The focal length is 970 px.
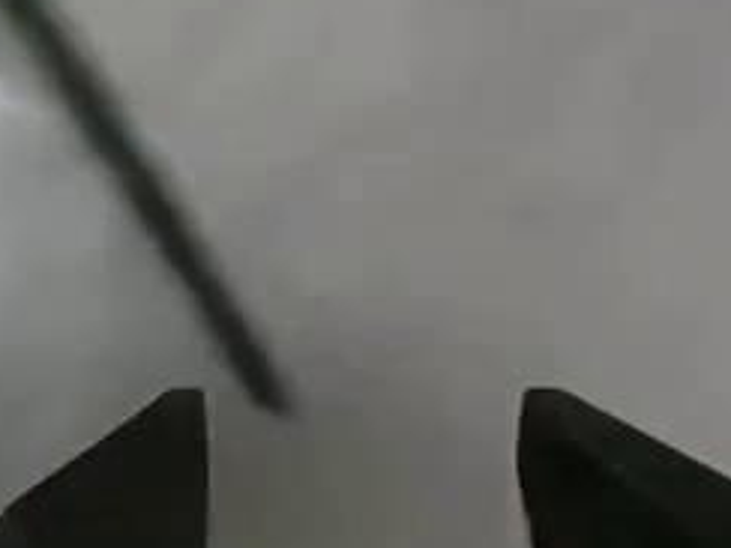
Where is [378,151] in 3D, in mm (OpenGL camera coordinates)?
(2, 17, -133)

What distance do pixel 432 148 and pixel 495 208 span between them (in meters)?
0.012

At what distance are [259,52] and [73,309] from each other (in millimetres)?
42

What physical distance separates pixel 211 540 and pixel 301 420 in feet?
0.062

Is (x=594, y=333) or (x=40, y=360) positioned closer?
(x=40, y=360)

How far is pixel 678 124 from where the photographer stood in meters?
0.149

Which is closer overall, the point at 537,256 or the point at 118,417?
the point at 118,417

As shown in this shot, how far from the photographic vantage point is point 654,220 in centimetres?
14.6

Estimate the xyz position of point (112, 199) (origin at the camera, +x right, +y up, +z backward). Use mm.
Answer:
(-32, 10, -120)

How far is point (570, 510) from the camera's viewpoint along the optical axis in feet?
0.306

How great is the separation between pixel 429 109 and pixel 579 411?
0.170 ft

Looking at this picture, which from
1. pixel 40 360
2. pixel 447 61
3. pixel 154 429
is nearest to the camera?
pixel 154 429

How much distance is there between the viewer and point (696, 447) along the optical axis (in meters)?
0.147

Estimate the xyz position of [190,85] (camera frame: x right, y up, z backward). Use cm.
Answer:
(-2.3, 2.5, -12.5)

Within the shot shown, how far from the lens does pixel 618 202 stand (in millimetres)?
145

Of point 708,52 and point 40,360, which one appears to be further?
point 708,52

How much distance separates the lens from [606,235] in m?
0.144

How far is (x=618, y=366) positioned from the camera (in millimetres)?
143

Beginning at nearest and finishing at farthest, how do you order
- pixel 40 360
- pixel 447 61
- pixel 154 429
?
1. pixel 154 429
2. pixel 40 360
3. pixel 447 61

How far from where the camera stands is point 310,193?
12.9 cm

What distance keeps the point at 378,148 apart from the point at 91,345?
0.047 m

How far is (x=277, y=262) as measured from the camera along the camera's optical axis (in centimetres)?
12.7

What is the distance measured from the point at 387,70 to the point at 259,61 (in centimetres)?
1.8
